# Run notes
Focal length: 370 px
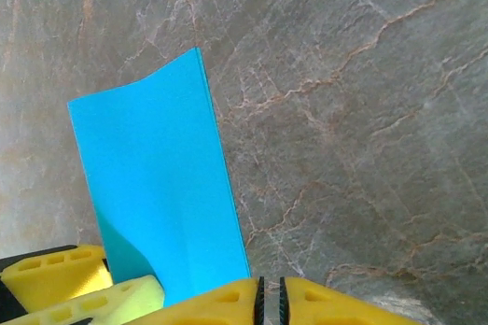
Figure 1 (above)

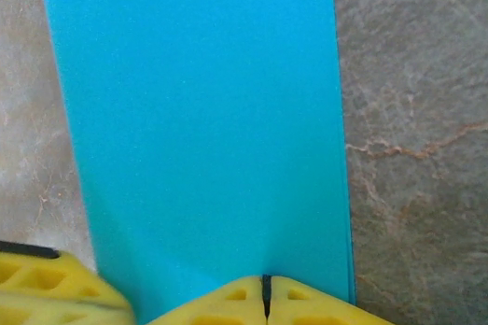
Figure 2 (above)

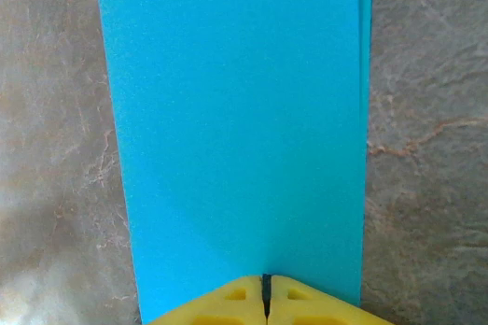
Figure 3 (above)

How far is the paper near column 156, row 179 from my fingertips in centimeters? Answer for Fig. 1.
approx 8.9 cm

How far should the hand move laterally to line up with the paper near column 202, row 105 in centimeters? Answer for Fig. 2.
My estimate is 1.9 cm left.

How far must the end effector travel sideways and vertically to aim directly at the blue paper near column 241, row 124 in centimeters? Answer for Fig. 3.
The move is 0.8 cm left and 4.0 cm up.

